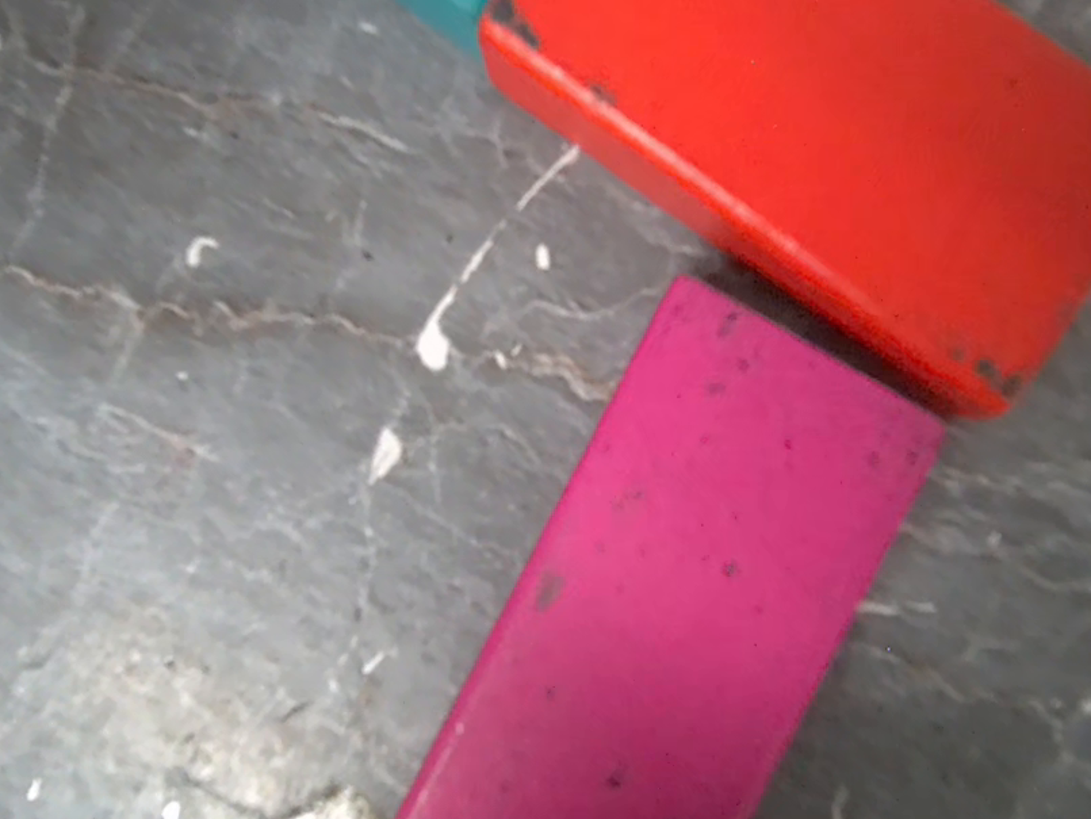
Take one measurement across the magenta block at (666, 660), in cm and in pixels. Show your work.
Actual size ≈ 2.8 cm
Edges: (517, 584), (795, 727)
Apparent size = √((795 − 517)² + (727 − 584)²) = 313 px
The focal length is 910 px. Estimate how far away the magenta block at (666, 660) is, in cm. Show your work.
Depth = focal length × actual size / apparent size = 910 × 2.8 / 313 = 8.1 cm
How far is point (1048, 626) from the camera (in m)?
0.095
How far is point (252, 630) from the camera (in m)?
0.100
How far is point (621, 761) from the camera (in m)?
0.083
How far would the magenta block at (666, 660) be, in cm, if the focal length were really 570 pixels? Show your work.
Depth = focal length × actual size / apparent size = 570 × 2.8 / 313 = 5.1 cm
